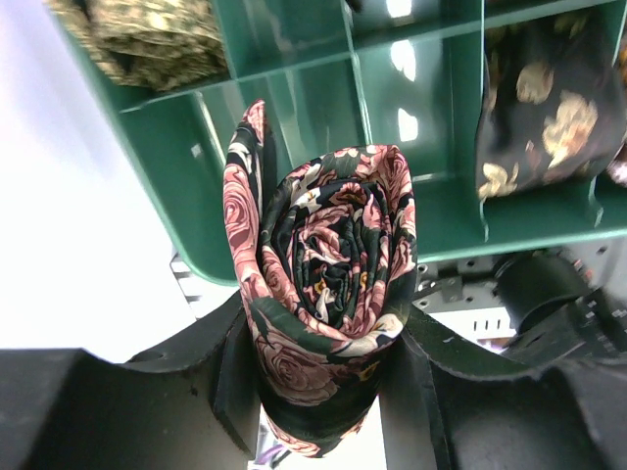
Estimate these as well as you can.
**Question:** Which is farther out, pixel (55, 231) or pixel (251, 369)?
**Answer:** pixel (55, 231)

**Question:** Is pixel (482, 80) nearer to the point the photo was taken from than pixel (255, 170)? (Y/N)
**Answer:** N

**Question:** What distance separates pixel (443, 276) from the camera (millimetres)? Just the number.
**Answer:** 329

**Question:** Which one is less deep in the scene, pixel (389, 454) or pixel (607, 80)?
**Answer:** pixel (389, 454)

**Question:** Give the 3D distance separating pixel (55, 231) and pixel (389, 454). (Unit: millimetres) Just the number.
**Answer:** 350

**Question:** In three-dimensional space, how far apart are pixel (482, 80) and pixel (251, 369) (millimetres)? Just the number.
**Answer:** 169

**Question:** What's the 3D distance pixel (443, 276) to pixel (607, 80) (millimetres)? Just the number.
**Answer:** 189

